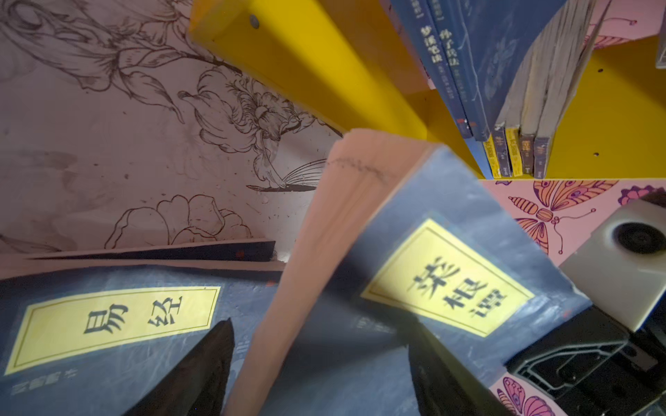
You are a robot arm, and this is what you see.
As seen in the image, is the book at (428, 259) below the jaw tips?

Nope.

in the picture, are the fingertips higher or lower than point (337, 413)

Higher.

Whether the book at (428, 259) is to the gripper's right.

Yep.

